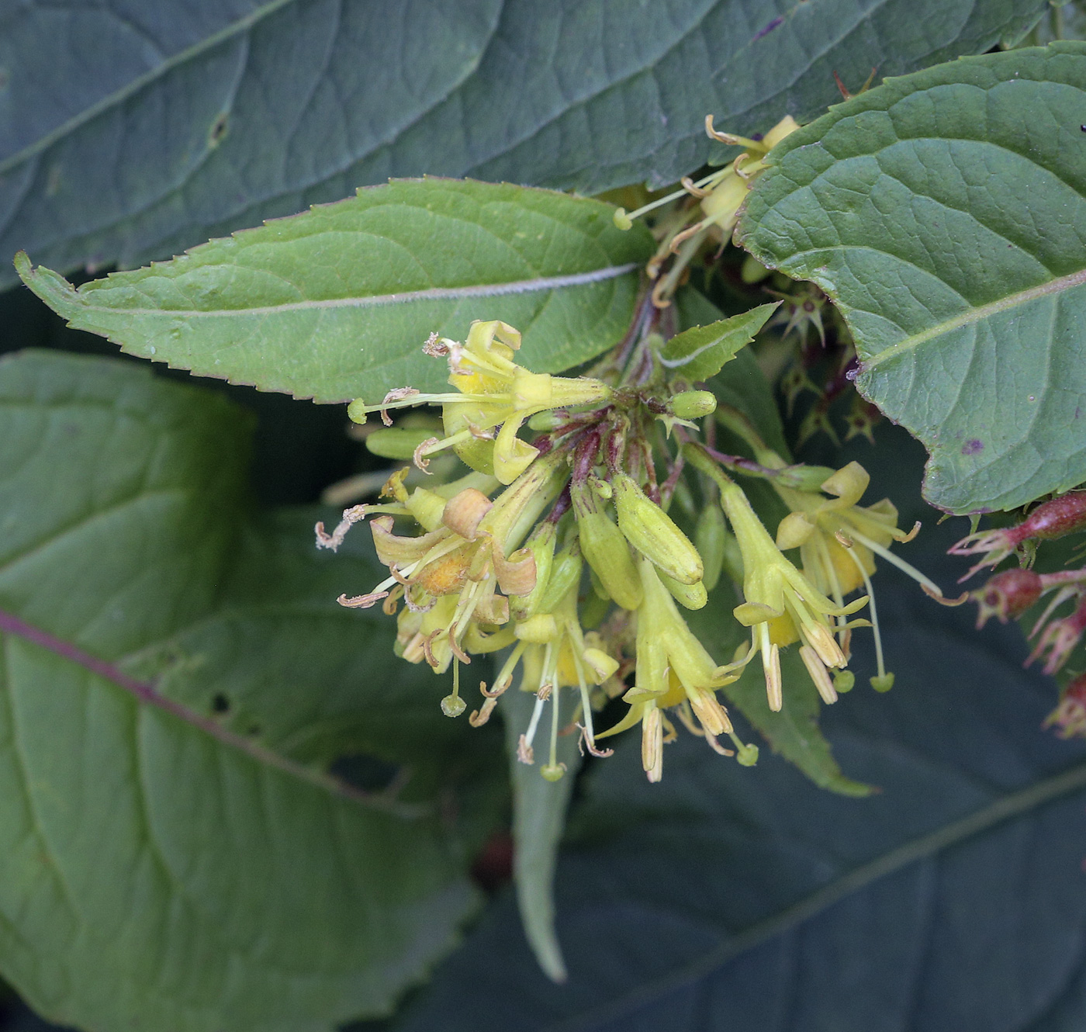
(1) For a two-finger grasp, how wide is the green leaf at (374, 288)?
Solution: Close to 16 mm.
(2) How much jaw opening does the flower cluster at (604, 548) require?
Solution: It's about 39 mm across.
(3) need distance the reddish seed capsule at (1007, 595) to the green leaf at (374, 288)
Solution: Close to 52 mm.
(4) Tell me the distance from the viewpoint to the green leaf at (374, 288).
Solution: Depth: 114 mm.
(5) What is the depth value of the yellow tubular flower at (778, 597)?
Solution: Depth: 114 mm.
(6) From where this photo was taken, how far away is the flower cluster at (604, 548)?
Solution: The flower cluster at (604, 548) sits about 113 mm away.
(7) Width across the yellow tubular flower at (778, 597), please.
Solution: It measures about 10 mm.
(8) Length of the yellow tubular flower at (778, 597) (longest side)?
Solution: Best guess, 22 mm.
